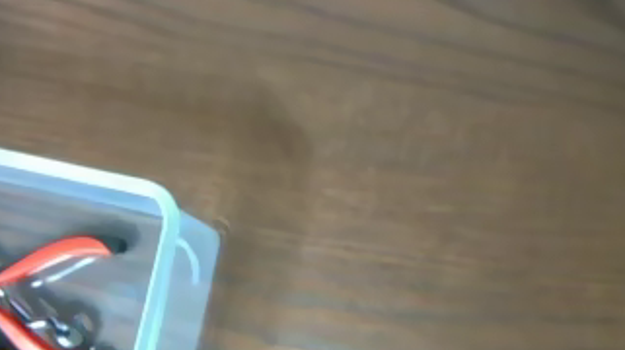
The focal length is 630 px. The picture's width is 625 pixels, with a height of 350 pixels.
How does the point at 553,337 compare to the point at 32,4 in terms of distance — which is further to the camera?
the point at 32,4

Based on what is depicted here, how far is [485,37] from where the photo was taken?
397 millimetres

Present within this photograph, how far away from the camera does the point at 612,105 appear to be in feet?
1.22

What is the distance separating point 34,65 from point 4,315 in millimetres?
165

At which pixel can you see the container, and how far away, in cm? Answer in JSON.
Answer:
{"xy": [162, 315], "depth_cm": 31.2}

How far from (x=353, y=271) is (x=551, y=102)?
0.16 metres

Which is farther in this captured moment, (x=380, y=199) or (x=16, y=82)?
(x=16, y=82)

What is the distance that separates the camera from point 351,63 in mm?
411

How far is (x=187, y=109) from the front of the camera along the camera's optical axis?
1.400 ft

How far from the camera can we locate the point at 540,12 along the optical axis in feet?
1.29

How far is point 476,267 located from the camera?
0.37m

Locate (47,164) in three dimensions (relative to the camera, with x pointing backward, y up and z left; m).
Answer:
(-0.324, 0.004, 0.122)

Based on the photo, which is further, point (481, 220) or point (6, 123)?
point (6, 123)

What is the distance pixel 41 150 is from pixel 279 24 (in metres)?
0.17

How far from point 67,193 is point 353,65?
0.20 metres

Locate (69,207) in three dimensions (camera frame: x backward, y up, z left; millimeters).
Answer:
(-427, -21, 149)

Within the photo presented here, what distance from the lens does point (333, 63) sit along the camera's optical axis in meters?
0.41

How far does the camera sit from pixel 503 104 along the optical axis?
386mm
